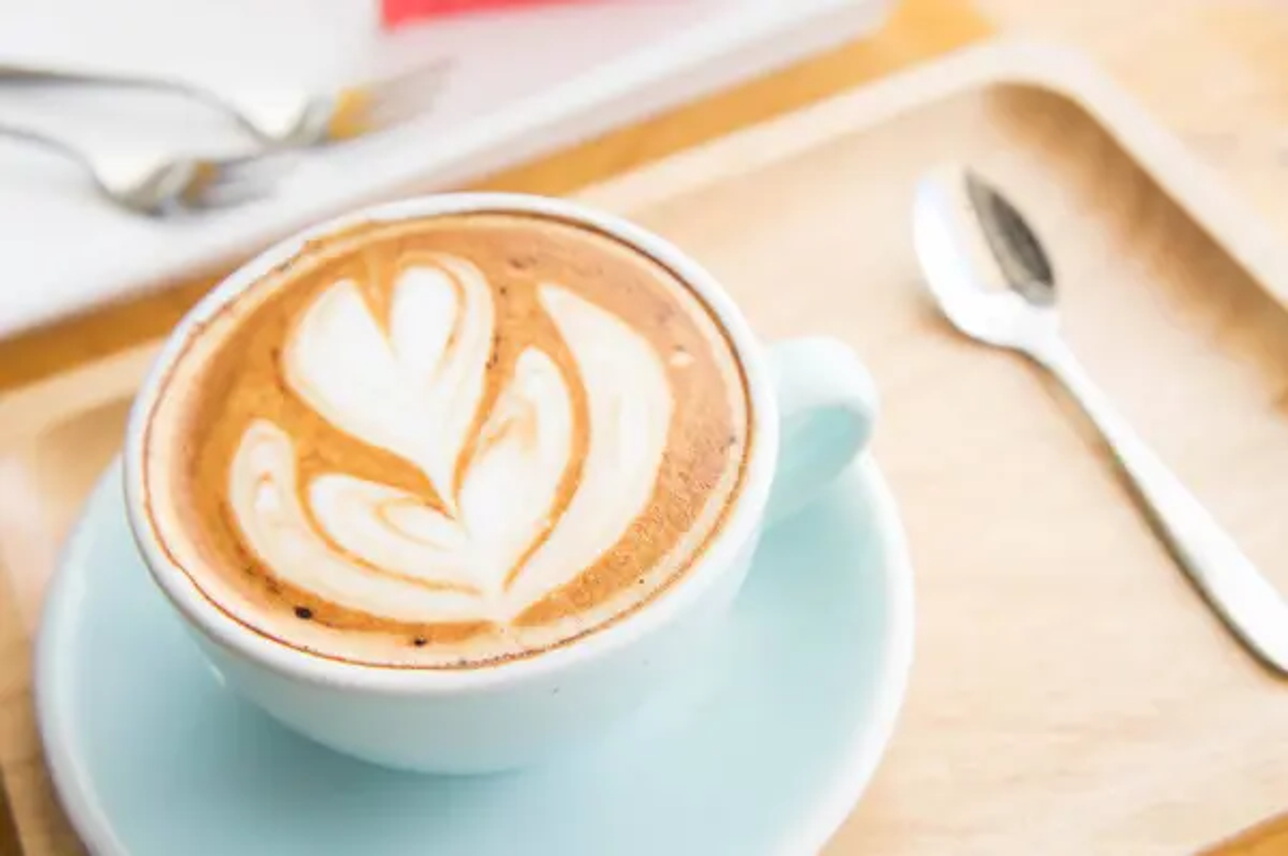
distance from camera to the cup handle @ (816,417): 325 mm.
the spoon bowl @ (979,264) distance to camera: 401 mm.
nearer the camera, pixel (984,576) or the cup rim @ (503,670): The cup rim @ (503,670).
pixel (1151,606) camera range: 350 mm.
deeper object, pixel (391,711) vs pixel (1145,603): Pixel (1145,603).
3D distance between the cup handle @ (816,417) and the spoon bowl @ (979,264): 88 mm.
